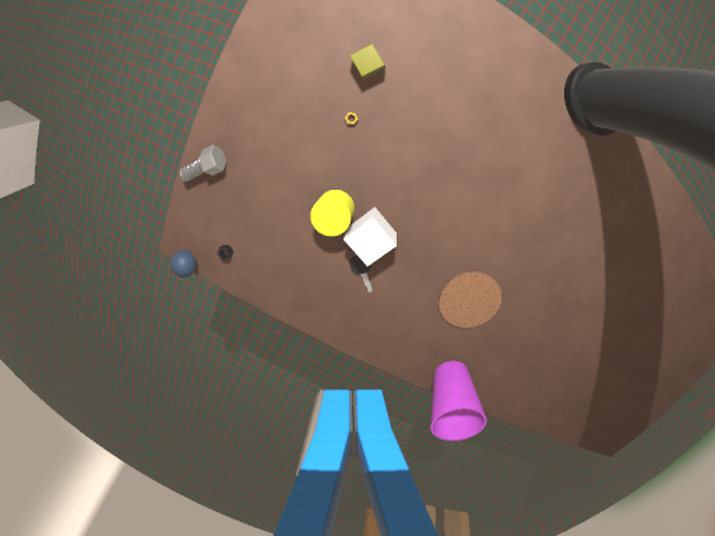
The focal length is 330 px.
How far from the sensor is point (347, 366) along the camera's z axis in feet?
5.497

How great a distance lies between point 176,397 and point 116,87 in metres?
2.005

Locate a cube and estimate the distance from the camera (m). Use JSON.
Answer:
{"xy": [370, 236], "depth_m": 0.369}

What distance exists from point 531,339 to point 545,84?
0.364 metres

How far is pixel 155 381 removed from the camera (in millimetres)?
1991

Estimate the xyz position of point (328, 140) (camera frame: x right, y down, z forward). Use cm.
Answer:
(-3.3, -14.7, 36.5)

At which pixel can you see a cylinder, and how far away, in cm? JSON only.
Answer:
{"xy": [333, 212], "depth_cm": 36.3}

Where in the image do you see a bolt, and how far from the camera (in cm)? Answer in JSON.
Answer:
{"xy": [207, 162], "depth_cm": 35.8}

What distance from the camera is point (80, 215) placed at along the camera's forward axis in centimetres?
144.4

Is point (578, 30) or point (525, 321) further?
point (578, 30)

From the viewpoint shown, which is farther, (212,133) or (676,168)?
(676,168)

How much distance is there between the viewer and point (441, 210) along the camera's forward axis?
0.389 meters

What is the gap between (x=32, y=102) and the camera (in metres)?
1.135

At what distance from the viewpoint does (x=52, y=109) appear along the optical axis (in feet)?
3.804

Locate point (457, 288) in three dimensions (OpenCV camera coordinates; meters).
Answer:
(0.133, 0.027, 0.430)

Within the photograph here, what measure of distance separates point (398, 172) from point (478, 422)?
35.9 cm

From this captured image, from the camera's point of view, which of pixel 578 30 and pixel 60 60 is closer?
pixel 578 30

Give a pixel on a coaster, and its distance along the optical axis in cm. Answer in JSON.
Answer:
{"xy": [469, 299], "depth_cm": 43.5}

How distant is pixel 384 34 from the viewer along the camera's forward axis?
0.994ft

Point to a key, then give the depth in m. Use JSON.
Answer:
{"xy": [360, 271], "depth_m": 0.434}

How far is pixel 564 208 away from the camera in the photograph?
1.203 ft

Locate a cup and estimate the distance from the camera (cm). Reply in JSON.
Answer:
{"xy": [455, 397], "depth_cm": 41.5}

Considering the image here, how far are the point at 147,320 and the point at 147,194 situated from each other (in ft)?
2.634
